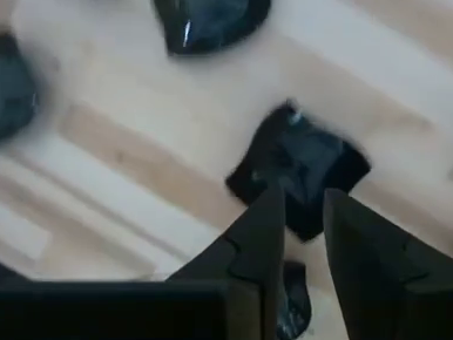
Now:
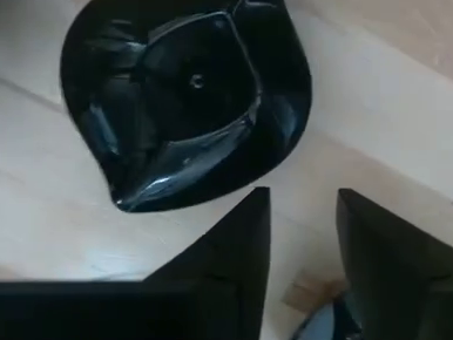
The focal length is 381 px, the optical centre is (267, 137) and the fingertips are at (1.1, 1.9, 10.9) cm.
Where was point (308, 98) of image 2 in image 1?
[268, 5]
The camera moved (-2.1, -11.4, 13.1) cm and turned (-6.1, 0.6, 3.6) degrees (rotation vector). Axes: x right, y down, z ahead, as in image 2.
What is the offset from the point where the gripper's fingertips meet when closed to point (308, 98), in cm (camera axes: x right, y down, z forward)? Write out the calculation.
Match in image 1: (268, 5)
Lens distortion: small
Without the rotation = (268, 5) rotated by (6.1, -0.6, -3.6) degrees = (254, -42)
Disparity in y = -42 - 98 = -140 px
Pixels from centre = -42 - 137 = -179 px
Depth = (focal length * move down - pixels from centre * move ahead) / disparity = (381 * (-11.4) - (-179) * 13.1) / (-140) = (-4343.4 - (-2344.9)) / (-140) = -1998.5 / (-140) = 14.3 cm
Right of the camera = (x - centre x) * depth / focal length = (308 - 267) * 14.3 / 381 = 1.5 cm
Down from the camera = (y - centre y) * depth / focal length = (98 - 137) * 14.3 / 381 = -1.5 cm
From the fingertips = (right, down, depth) - fingertips = (1.5, -1.5, 14.3) - (1.1, 1.9, 10.9) = (0.4, -3.4, 3.4) cm
Between the fingers? no
